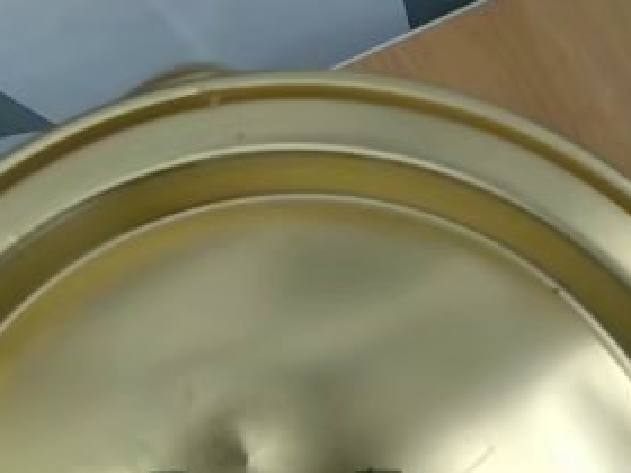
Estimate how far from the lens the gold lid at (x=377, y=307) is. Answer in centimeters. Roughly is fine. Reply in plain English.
The gold lid at (x=377, y=307) appears at a camera distance of 16 centimeters.
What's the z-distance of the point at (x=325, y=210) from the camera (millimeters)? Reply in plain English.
The z-distance from the camera to the point at (x=325, y=210) is 159 millimeters.
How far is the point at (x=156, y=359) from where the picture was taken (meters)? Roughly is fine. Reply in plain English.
The range from the camera to the point at (x=156, y=359) is 0.16 meters.
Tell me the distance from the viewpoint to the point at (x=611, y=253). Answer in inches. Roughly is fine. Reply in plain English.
In this image, the depth of the point at (x=611, y=253) is roughly 6 inches.
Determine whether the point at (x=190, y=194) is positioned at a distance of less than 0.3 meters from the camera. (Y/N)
Y
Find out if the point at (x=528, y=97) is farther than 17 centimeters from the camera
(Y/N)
Y
